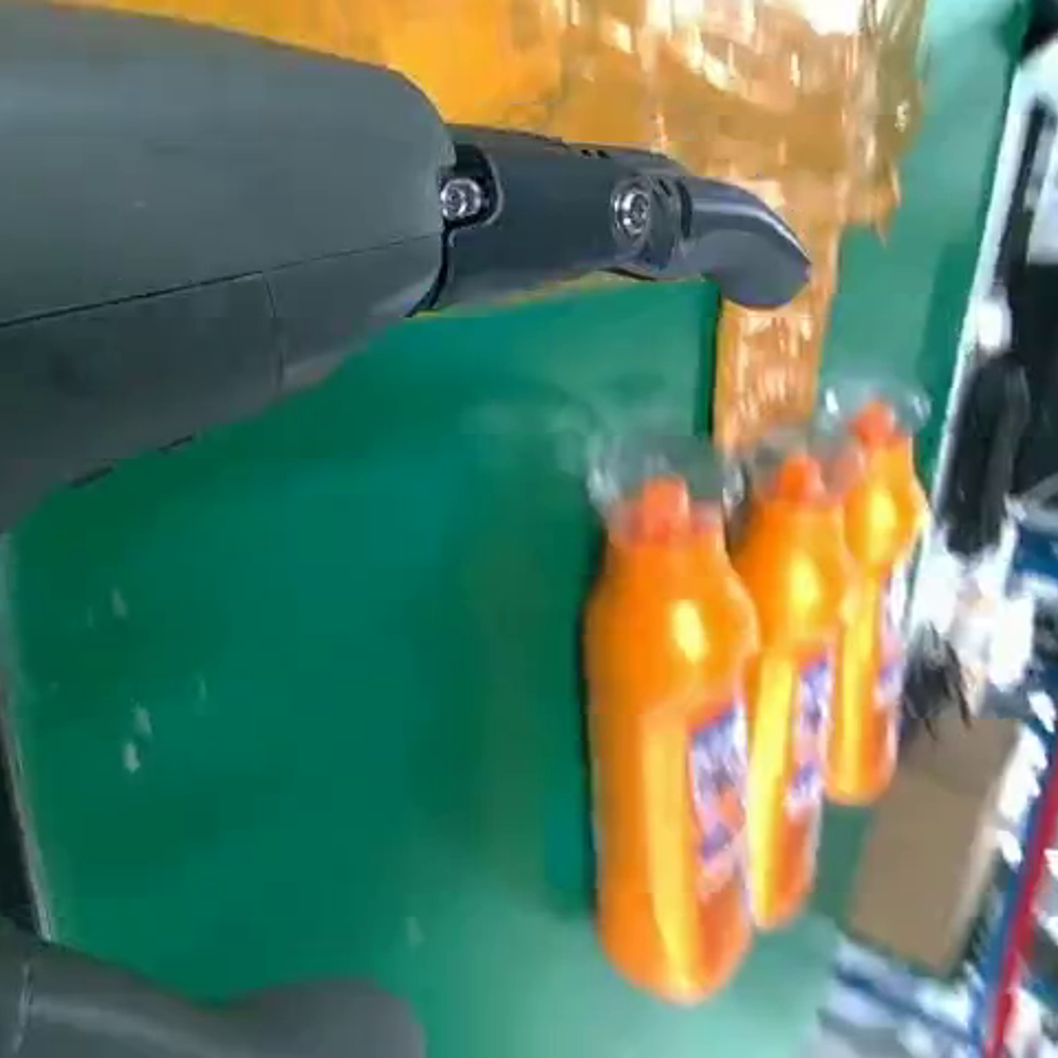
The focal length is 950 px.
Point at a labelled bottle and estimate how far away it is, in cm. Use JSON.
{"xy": [668, 629], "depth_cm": 38.1}
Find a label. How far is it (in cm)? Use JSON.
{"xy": [721, 759], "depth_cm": 41.7}
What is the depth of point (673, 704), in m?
0.388
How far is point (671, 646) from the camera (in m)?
0.381
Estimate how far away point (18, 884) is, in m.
0.232
